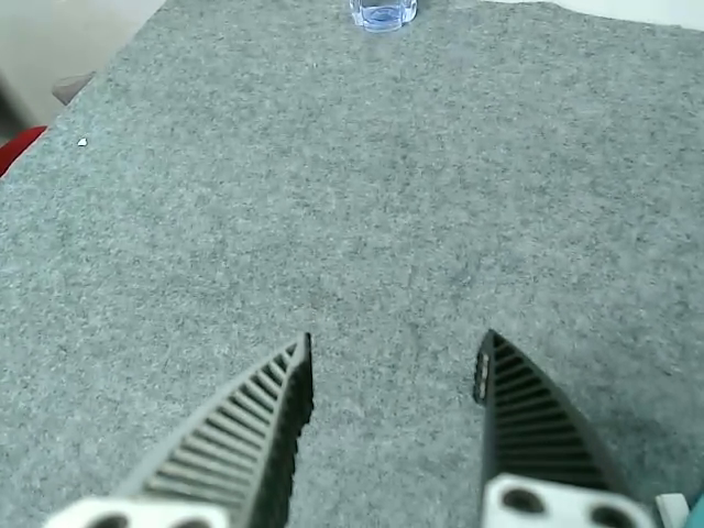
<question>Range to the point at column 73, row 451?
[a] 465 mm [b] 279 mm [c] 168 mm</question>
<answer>[b] 279 mm</answer>
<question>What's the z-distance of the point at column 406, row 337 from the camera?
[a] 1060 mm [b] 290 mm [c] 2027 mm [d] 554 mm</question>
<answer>[b] 290 mm</answer>
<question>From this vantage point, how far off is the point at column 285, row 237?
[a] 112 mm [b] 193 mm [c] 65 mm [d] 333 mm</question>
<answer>[d] 333 mm</answer>
